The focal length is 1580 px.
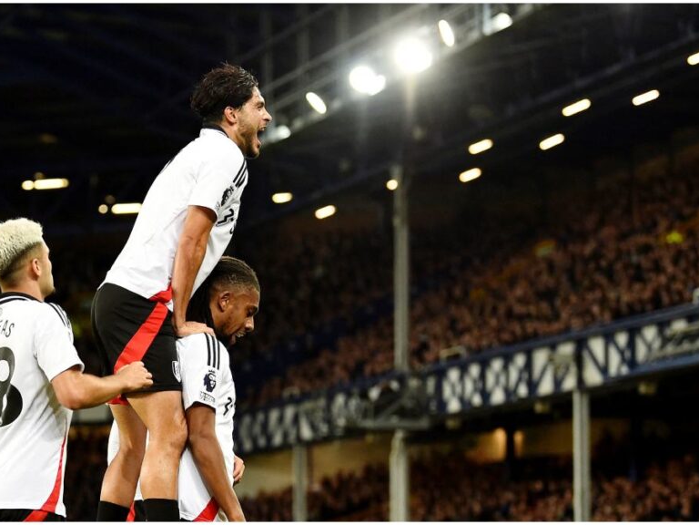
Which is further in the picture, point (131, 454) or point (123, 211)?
point (123, 211)

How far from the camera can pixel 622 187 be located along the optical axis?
37014 mm

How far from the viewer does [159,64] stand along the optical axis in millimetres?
34347

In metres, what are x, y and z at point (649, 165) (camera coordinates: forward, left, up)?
(37.42, -7.10, 2.29)

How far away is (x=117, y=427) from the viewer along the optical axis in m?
6.59

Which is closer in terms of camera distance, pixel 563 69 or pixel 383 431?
pixel 563 69

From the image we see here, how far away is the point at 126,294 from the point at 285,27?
29665mm

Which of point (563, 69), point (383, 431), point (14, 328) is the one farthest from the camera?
point (383, 431)

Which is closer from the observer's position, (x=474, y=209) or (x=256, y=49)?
(x=256, y=49)

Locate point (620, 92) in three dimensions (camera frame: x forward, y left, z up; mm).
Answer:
(28738, -4921, 3085)

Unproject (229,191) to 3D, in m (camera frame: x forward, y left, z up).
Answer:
(6.32, 0.48, 0.28)

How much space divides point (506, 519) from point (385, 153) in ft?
26.8

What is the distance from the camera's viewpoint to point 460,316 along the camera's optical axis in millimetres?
34955

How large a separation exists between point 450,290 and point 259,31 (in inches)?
302

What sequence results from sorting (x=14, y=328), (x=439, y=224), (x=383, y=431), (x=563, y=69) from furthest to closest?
(x=439, y=224) > (x=383, y=431) > (x=563, y=69) > (x=14, y=328)

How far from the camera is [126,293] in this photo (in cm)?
620

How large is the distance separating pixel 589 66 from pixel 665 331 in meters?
5.24

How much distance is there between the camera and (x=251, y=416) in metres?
38.0

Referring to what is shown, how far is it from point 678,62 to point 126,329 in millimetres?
22104

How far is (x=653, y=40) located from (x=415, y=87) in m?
4.53

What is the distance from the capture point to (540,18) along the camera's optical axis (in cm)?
2546

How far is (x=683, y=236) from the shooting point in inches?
1228

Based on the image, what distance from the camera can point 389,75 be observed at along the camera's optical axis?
29850mm
